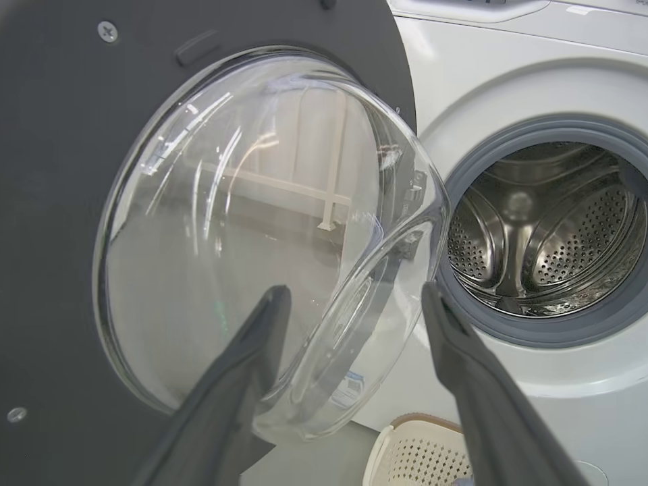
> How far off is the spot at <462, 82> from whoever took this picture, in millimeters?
390 mm
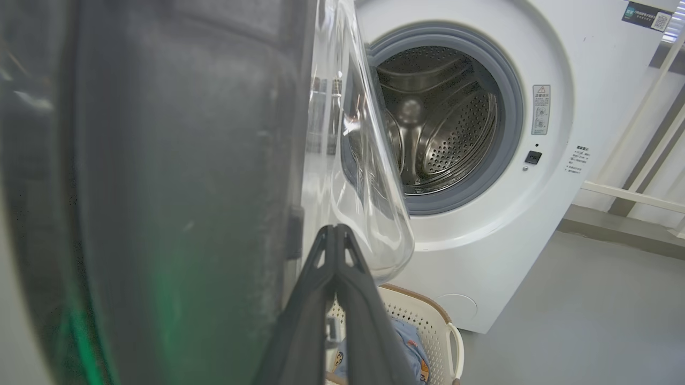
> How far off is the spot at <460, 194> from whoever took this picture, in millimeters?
508 mm
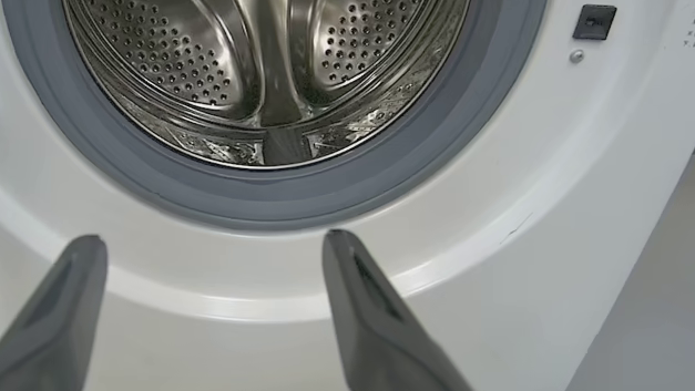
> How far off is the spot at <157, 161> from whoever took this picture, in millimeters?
364 mm
